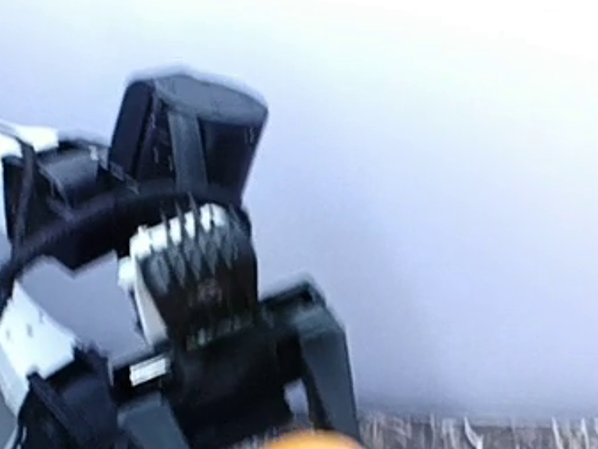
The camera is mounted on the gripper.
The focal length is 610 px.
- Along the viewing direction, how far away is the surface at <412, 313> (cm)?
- 65.1 cm
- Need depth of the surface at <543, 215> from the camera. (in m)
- 0.614 m
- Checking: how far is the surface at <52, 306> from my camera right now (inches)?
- 25.0 in
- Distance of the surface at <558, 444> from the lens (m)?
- 0.629 m
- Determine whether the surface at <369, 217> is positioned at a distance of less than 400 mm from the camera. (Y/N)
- N
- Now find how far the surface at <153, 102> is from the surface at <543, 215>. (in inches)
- 18.7 in
